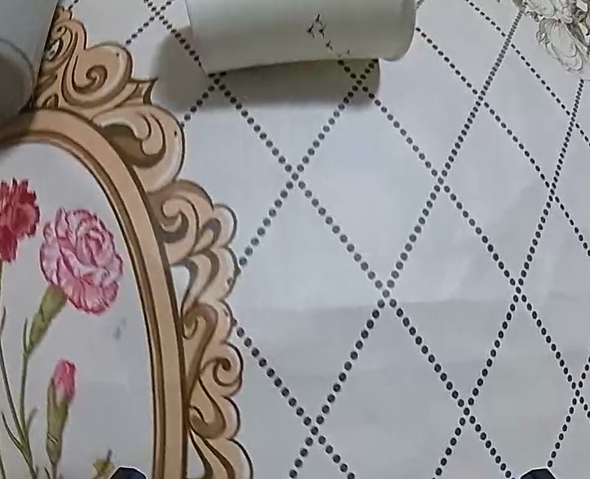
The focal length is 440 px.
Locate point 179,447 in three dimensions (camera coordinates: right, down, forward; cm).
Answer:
(-4.6, 7.8, 15.1)

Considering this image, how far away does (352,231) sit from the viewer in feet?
0.605

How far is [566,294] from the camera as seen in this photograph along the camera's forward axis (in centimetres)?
19.0

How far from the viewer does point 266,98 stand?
19.9 centimetres

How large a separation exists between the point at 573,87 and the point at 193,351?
27.1cm

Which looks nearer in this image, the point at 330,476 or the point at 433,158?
the point at 330,476

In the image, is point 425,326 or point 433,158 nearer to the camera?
point 425,326

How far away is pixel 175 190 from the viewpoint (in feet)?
0.595

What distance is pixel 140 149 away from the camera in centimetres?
18.6

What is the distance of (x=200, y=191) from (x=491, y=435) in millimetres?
164

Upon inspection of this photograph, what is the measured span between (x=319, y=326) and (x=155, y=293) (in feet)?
0.217

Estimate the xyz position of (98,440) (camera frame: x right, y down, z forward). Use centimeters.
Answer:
(-8.0, 7.4, 14.9)

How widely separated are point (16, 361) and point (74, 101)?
122mm

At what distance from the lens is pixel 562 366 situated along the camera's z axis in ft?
0.586

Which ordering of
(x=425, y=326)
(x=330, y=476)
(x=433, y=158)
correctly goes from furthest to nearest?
(x=433, y=158) → (x=425, y=326) → (x=330, y=476)

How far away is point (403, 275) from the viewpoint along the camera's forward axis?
0.595ft

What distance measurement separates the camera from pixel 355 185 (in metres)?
0.191

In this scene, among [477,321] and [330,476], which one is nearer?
[330,476]

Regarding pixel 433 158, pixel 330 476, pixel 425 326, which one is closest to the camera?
pixel 330 476

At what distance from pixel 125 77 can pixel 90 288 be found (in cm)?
10.4

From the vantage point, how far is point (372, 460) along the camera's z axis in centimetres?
15.8

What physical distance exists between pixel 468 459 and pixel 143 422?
0.452ft

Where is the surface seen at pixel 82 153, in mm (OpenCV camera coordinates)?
(-96, -44, 183)
